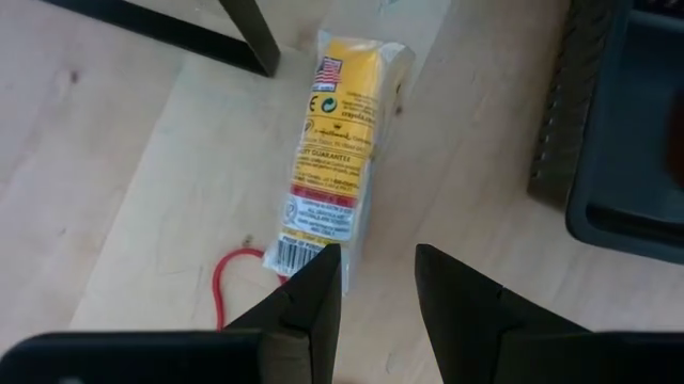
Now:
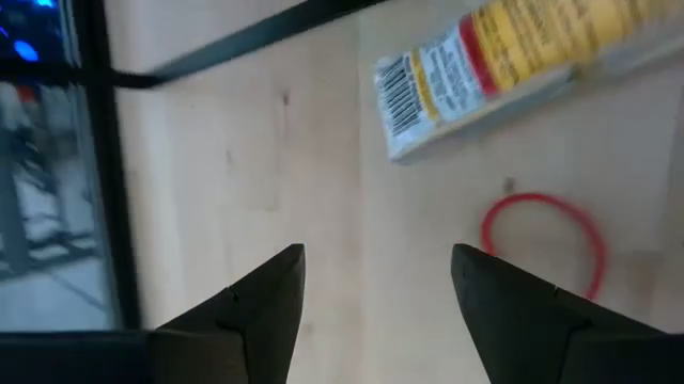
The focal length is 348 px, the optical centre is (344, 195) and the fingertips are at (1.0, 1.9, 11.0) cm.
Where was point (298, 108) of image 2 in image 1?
[86, 93]
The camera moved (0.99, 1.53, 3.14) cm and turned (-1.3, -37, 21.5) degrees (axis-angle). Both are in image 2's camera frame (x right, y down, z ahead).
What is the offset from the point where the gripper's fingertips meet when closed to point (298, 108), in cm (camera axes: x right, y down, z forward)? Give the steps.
Match in image 1: (86, 93)
Lens distortion: small
Without the rotation = (86, 93) rotated by (1.3, 37, -21.5) degrees = (327, 151)
Shift in y = 151 - 108 = 43 px
Pixels from centre = 151 - 195 = -44 px
Depth = (focal length * move down - pixels from centre * move ahead) / shift = (348 * 1.53 - (-44) * 3.14) / 43 = (532.44 - (-138.16)) / 43 = 670.6 / 43 = 15.6 cm
Right of the camera = (x - centre x) * depth / focal length = (298 - 344) * 15.6 / 348 = -2.1 cm
Down from the camera = (y - centre y) * depth / focal length = (108 - 195) * 15.6 / 348 = -3.9 cm
Offset = (right, down, depth) - fingertips = (-2.1, -3.9, 15.6) - (1.0, 1.9, 11.0) = (-3.1, -5.8, 4.6) cm
Between the fingers? no
